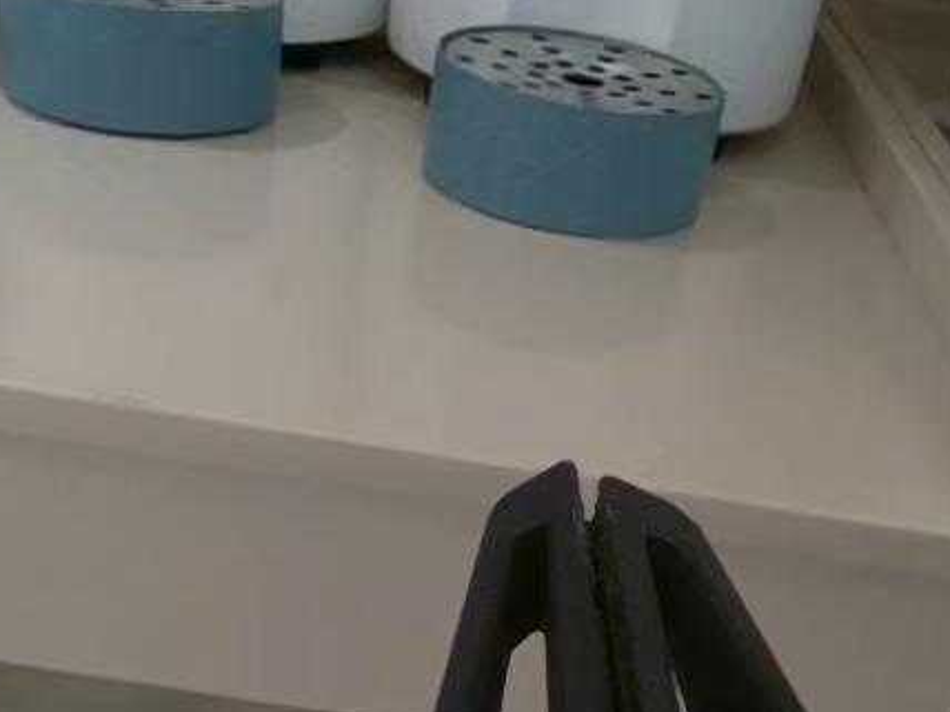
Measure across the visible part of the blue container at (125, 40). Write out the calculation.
Actual size: about 11.3 cm
Endpoints: (0, 32), (281, 52)
Size in pixels = sqrt((281 - 0)^2 + (52 - 32)^2) = 282 px
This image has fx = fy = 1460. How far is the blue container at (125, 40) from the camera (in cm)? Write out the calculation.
Distance from the camera = focal length * actual size / size in pixels = 1460 * 11.3 / 282 = 58.5 cm
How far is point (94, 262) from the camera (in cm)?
47.7
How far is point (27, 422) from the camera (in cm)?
40.5
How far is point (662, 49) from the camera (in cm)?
62.8
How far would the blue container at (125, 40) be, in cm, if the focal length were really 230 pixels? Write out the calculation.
Distance from the camera = focal length * actual size / size in pixels = 230 * 11.3 / 282 = 9.2 cm
